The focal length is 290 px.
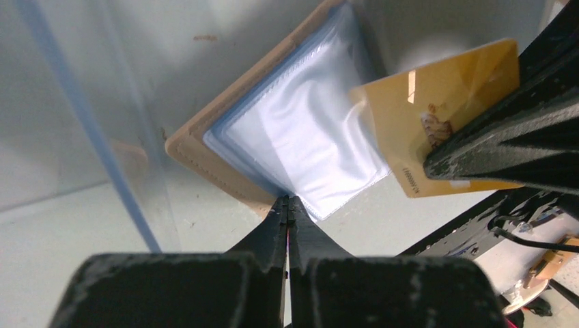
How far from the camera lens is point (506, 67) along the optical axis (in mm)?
95

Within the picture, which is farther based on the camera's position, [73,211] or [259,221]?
[259,221]

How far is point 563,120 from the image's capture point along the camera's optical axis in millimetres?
88

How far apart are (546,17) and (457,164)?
110mm

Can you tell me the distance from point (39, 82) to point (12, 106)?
0.01m

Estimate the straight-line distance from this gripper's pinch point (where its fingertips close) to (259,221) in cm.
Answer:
2.2

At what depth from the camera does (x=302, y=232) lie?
95mm

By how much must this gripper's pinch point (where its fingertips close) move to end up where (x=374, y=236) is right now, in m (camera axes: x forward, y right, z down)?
(0.079, 0.066, 0.037)

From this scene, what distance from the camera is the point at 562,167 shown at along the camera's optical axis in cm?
10.6

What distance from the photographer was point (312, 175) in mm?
140

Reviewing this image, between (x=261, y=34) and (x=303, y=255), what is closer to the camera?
(x=303, y=255)

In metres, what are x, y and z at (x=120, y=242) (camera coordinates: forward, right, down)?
(0.127, -0.074, 0.034)

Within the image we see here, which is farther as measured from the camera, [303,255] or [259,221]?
[259,221]

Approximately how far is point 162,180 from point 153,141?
0.02 metres

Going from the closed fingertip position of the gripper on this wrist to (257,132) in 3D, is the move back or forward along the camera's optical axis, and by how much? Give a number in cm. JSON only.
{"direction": "back", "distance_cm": 3.3}

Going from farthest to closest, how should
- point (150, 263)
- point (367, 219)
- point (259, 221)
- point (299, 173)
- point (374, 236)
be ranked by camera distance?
point (374, 236)
point (367, 219)
point (259, 221)
point (299, 173)
point (150, 263)

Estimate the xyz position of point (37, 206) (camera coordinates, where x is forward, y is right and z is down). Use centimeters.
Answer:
(10.2, -8.9, 1.5)

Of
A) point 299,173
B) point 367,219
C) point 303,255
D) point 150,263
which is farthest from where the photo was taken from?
point 367,219

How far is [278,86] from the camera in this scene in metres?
0.11

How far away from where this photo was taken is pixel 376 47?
120mm

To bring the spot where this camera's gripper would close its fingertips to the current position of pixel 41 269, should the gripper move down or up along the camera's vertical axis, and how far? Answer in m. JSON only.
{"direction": "down", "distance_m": 0.024}

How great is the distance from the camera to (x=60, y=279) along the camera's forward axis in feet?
0.41

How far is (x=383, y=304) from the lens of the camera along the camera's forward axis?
0.100 ft

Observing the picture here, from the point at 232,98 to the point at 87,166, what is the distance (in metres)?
0.06

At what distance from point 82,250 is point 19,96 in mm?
68

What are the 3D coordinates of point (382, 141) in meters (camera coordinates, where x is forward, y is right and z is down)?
(0.137, 0.043, -0.011)

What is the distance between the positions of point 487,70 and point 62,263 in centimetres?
17.8
